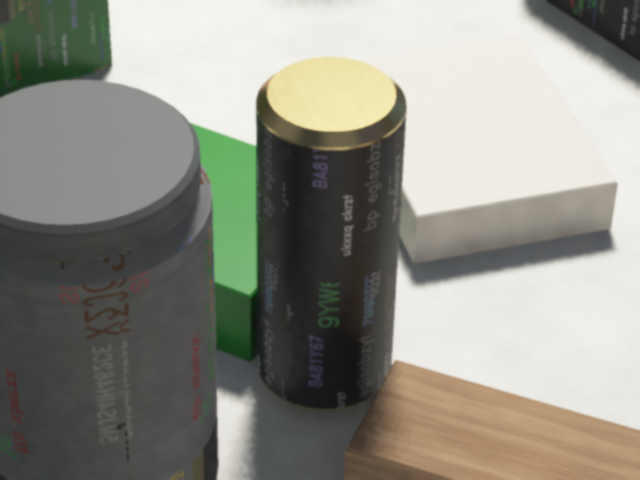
Input: Depth to the box at (x=491, y=153), please. Give it in millimetres. Roughly is fine. Leave out the unit.
Output: 808
Input: In this picture, how far from the camera is the can at (x=327, y=230)? Give it in millimetres. Roughly is fine. Leave out the unit.
Output: 661
Input: Distance from the surface at (x=491, y=417) to the can at (x=327, y=230)? Give it in millimetres. Roughly is fine. Leave out the unit.
Output: 92
Input: Depth of the surface at (x=53, y=281) from the viewer? Give it in millimetres. Roughly is fine. Leave out the unit.
Output: 577
Input: Please determine how far apart the surface at (x=53, y=281) and the box at (x=491, y=153) are. Give it in millimetres. Roughly is fine. Leave out the unit.
Output: 283
